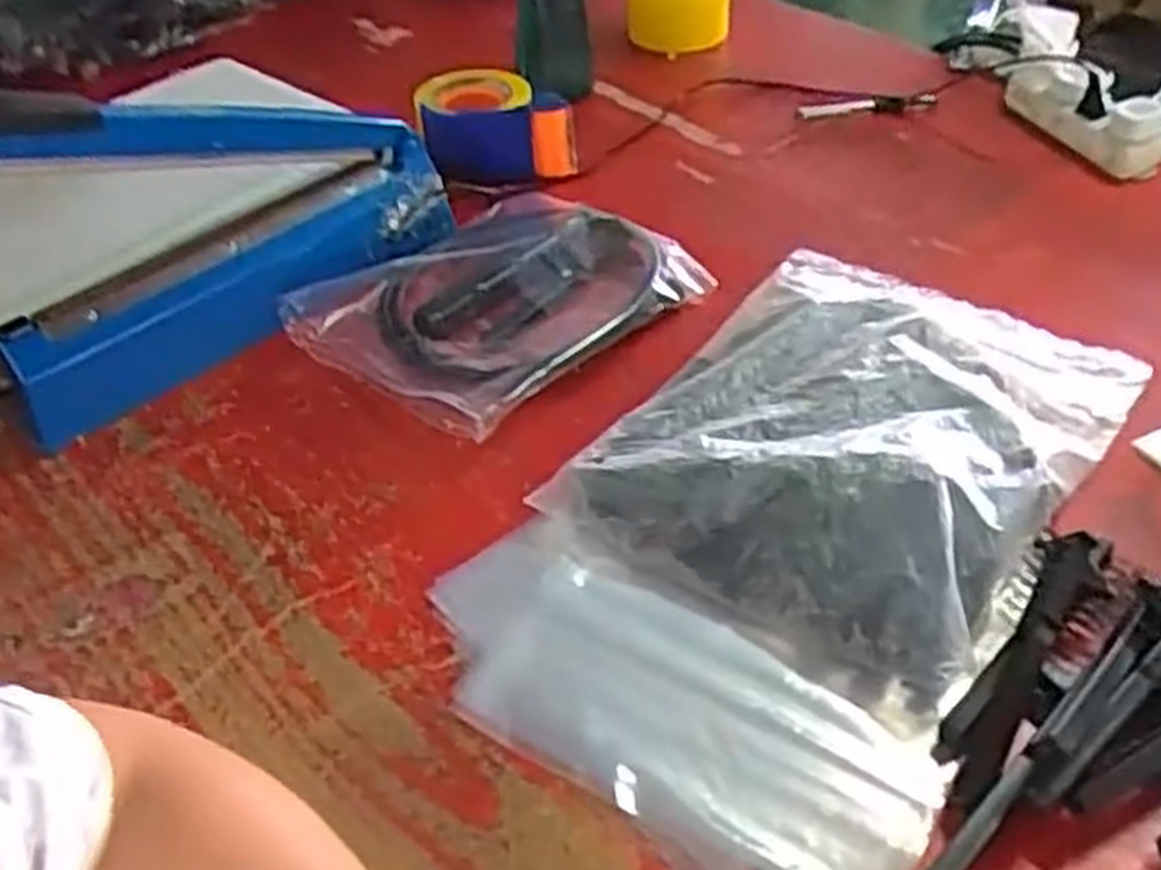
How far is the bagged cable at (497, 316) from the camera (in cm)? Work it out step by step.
Opposite edges: (281, 316), (716, 284)
Real span: about 34.9 cm
Span in the image = sqrt((716 - 281)^2 + (316 - 284)^2) = 436 px
Focal length: about 1100 px
Depth = focal length * real span / span in the image = 1100 * 34.9 / 436 = 88.1 cm
